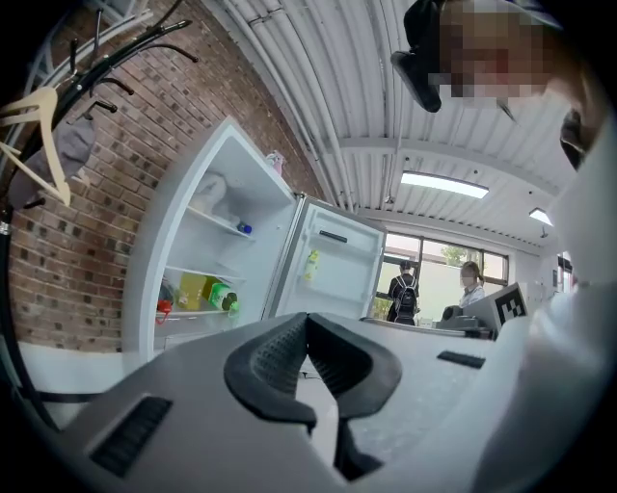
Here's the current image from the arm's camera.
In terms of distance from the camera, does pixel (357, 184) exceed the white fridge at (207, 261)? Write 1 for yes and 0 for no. 1
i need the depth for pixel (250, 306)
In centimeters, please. 62 centimetres
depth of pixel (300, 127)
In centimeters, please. 129 centimetres
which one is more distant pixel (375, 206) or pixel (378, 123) pixel (375, 206)
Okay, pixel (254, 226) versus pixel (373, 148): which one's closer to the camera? pixel (254, 226)
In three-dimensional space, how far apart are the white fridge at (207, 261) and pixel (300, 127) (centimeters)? 152 centimetres
